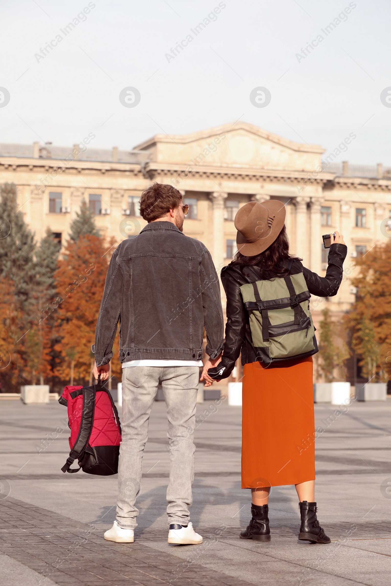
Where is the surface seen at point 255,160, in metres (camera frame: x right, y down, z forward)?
(4.33, -9.47, 61.09)

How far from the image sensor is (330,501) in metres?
7.46

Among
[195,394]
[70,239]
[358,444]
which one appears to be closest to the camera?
[195,394]

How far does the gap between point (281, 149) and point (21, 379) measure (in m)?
25.3

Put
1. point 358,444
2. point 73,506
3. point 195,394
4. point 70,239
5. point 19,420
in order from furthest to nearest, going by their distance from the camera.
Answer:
1. point 70,239
2. point 19,420
3. point 358,444
4. point 73,506
5. point 195,394

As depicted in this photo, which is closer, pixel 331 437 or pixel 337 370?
pixel 331 437

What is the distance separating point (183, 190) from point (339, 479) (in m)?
51.5

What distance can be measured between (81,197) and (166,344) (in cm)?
5457

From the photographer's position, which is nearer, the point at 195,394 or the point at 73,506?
the point at 195,394

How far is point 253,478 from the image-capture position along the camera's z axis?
17.2 feet

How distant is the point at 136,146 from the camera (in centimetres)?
6469

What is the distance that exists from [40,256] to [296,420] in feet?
162

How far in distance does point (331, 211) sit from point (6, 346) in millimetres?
29076

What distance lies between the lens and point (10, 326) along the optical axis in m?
46.1

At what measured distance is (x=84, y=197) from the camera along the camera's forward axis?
58.8m

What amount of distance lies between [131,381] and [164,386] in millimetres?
204

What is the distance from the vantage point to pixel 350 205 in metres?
64.4

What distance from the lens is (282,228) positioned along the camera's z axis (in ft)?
18.2

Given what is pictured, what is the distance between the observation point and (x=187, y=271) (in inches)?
205

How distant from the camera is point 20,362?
4762 centimetres

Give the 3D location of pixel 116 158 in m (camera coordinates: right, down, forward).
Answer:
(-5.74, -9.80, 62.22)

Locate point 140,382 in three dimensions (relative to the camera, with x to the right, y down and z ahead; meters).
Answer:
(-0.33, 0.54, 5.09)

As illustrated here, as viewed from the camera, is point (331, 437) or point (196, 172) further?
point (196, 172)
